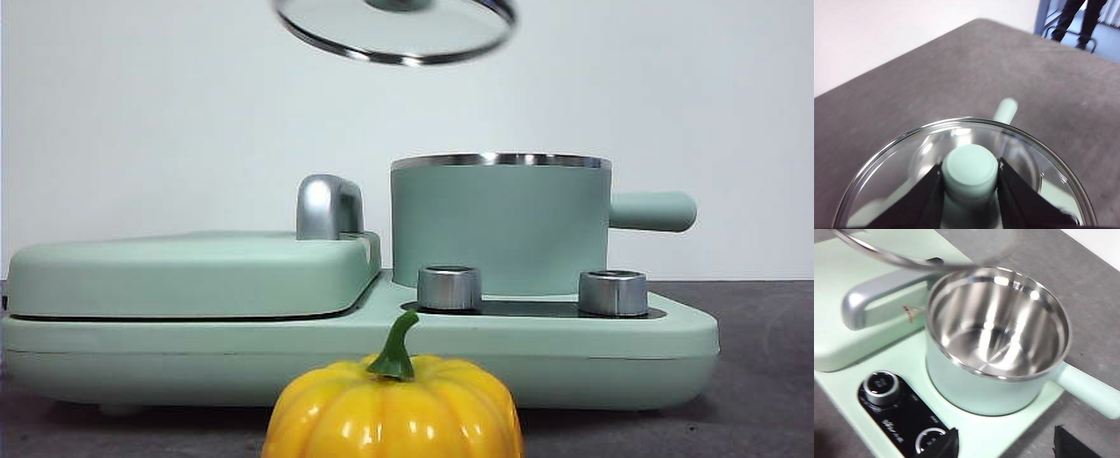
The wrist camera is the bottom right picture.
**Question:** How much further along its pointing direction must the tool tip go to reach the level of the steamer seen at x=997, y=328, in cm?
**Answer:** Roughly 26.0 cm

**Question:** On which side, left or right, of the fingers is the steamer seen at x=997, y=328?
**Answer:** Left

